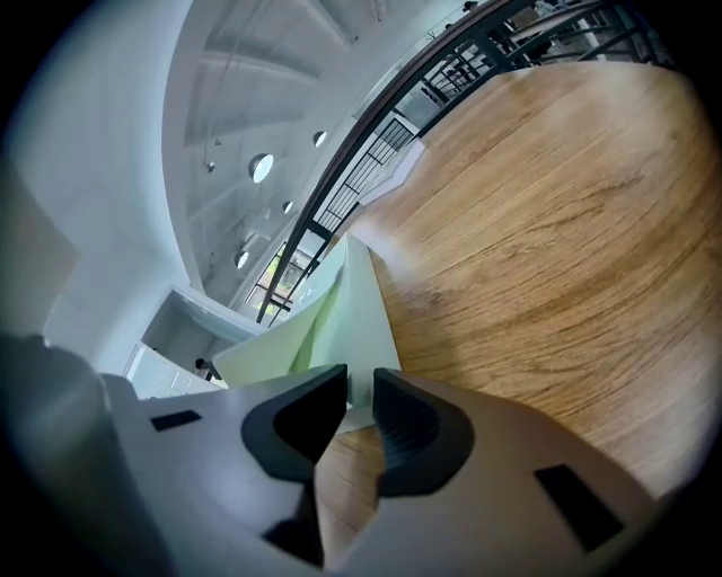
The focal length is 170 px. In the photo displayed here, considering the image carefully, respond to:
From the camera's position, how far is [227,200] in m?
3.595

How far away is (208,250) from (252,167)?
325.5cm

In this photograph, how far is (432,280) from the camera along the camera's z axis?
164 mm

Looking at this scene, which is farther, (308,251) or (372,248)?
(308,251)

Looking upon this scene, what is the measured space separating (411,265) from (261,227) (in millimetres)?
6016

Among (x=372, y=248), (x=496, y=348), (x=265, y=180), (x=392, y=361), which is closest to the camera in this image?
(x=496, y=348)

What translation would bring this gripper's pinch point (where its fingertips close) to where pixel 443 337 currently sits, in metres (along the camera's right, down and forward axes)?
(0.072, -0.011, 0.016)

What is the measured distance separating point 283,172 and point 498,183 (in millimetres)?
7605

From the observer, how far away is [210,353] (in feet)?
10.777

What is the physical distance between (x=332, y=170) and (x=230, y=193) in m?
4.805

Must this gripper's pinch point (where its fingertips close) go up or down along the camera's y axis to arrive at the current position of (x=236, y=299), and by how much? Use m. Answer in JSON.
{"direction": "down", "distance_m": 0.411}

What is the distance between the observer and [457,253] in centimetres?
15.2

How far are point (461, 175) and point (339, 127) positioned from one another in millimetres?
6826

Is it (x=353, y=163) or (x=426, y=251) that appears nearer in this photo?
(x=426, y=251)

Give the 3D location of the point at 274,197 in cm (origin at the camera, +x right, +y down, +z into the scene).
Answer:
(-349.6, -350.9, 602.3)

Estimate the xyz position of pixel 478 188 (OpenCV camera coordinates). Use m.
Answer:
(0.140, -0.113, 0.162)

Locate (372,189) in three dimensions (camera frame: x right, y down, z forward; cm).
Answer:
(3.8, -30.1, 49.9)

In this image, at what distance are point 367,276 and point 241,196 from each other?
19.547ft

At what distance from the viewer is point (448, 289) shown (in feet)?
0.467

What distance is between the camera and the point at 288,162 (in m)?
5.315

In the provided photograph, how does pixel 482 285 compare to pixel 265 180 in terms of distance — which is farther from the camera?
pixel 265 180

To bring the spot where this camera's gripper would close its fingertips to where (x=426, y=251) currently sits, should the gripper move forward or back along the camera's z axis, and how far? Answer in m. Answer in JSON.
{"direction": "forward", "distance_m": 0.087}

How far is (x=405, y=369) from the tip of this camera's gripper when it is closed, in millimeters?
60

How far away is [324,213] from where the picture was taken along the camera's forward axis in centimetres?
702.6

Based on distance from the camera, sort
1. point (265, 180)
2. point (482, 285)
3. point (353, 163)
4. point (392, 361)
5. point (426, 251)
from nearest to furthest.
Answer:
1. point (482, 285)
2. point (392, 361)
3. point (426, 251)
4. point (265, 180)
5. point (353, 163)

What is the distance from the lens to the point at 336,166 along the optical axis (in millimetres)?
722

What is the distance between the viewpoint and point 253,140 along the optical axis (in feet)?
10.203
